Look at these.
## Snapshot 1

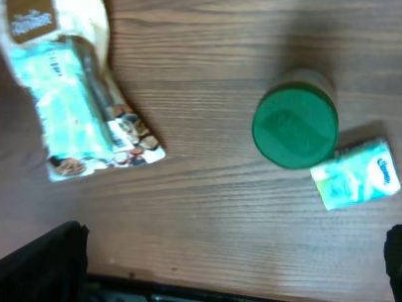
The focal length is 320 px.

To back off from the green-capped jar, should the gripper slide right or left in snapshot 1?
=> left
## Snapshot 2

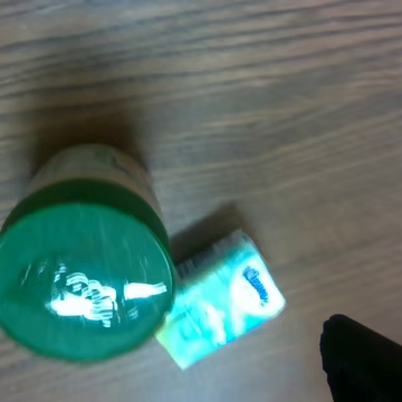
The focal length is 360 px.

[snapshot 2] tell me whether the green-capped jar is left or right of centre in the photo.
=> left
